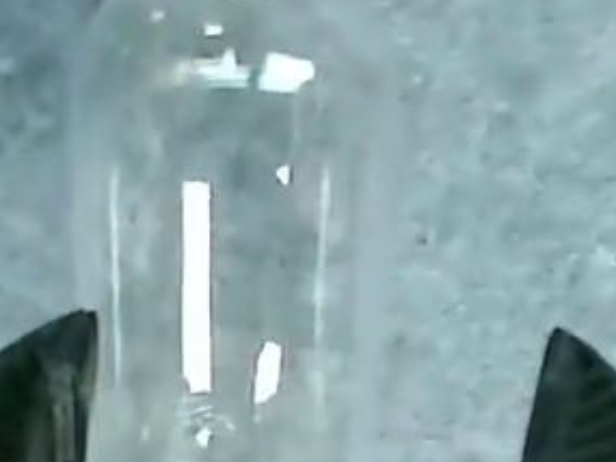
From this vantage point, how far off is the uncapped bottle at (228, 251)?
It's 151 mm away.
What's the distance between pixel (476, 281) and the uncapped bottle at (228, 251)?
Estimated: 40 mm.
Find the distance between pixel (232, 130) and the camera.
It's 143 mm away.
